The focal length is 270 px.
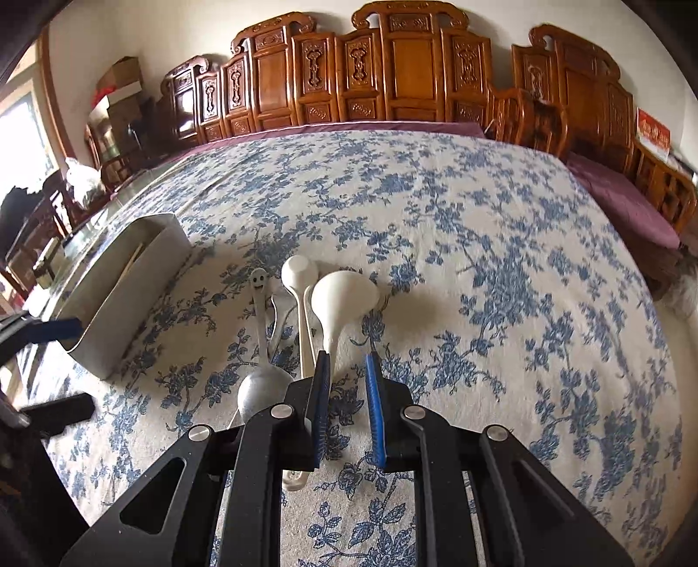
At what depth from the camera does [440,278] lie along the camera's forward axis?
0.726 feet

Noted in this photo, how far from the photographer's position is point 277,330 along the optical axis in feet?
0.675

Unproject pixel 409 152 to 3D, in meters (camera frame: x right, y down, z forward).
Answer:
(0.111, -0.252, 0.422)

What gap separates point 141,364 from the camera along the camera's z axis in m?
0.194

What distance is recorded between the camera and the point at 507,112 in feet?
1.870

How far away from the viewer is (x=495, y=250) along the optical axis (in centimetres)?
23.7

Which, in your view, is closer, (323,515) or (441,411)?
(323,515)

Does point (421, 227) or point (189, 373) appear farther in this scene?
point (421, 227)

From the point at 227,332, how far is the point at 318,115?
1262mm

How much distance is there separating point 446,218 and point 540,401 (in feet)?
0.695

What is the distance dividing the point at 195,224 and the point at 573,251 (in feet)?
1.655

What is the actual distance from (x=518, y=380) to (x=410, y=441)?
0.423ft

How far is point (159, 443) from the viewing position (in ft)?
0.474

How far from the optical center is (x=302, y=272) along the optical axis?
21.2 cm

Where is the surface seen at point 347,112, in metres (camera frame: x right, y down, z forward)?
(-0.002, -0.851, 1.049)

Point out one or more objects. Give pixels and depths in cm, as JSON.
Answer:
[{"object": "big white spoon", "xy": [345, 297], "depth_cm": 19.0}]

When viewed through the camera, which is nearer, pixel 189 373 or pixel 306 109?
pixel 189 373

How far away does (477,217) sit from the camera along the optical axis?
275mm
